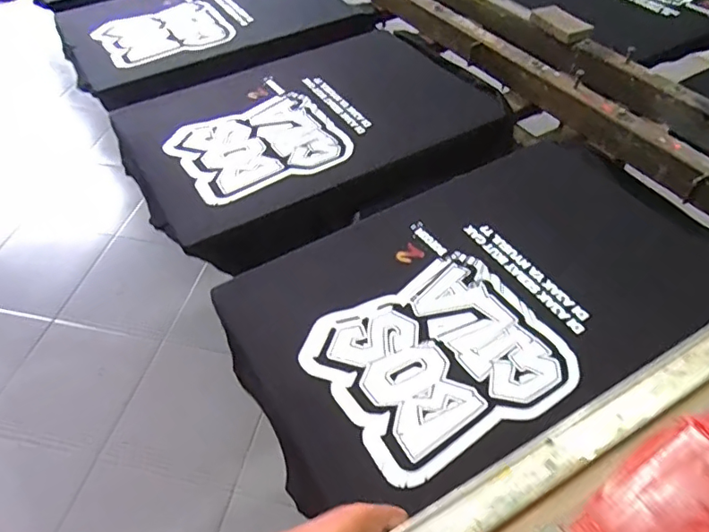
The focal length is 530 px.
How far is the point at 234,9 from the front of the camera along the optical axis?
1.191 meters

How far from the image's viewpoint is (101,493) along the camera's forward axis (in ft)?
4.623

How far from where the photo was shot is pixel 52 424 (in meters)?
1.594

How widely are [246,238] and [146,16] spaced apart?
70.1 cm

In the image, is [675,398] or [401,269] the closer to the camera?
[675,398]

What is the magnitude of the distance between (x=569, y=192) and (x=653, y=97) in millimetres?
283

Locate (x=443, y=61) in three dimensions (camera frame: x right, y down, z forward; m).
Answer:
(0.193, -0.443, 1.154)

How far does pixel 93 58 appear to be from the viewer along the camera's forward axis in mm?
1090

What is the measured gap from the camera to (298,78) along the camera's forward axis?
3.307ft

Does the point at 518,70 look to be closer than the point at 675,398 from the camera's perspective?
No

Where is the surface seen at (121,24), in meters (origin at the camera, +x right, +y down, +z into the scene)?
(-0.498, -0.515, 1.139)

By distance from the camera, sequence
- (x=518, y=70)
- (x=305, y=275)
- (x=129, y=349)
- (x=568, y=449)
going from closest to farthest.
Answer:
1. (x=568, y=449)
2. (x=305, y=275)
3. (x=518, y=70)
4. (x=129, y=349)

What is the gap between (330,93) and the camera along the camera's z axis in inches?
38.80

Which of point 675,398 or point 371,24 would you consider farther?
point 371,24

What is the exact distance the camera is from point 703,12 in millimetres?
1158

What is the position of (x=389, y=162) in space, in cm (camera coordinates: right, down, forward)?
(5.8, -16.9, 86.9)

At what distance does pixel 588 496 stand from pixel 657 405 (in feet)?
0.337

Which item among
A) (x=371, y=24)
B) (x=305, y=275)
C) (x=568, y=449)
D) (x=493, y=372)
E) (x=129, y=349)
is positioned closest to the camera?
(x=568, y=449)

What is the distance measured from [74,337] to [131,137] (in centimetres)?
104.5

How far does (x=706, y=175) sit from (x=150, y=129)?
87.0cm

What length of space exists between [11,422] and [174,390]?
49.4cm

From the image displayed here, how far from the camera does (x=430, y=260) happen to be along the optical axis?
2.354 feet

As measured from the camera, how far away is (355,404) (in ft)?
1.909
